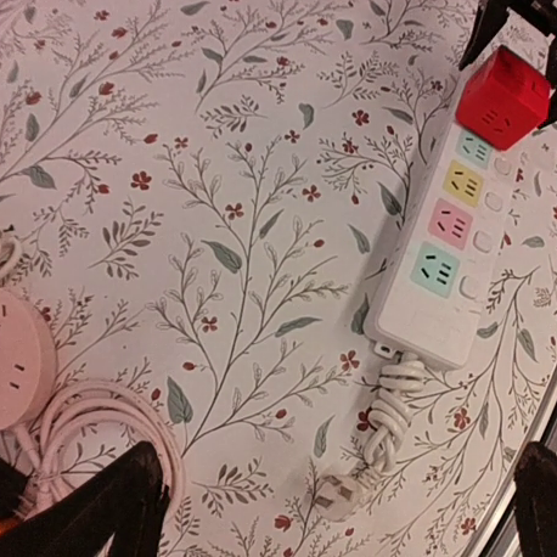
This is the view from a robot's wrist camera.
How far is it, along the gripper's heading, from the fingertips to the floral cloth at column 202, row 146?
26.1 cm more.
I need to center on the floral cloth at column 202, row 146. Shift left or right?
Left, judging by the image.
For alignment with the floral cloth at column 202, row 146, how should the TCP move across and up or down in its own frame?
Move the gripper 11.1 cm to the left and 3.7 cm up.
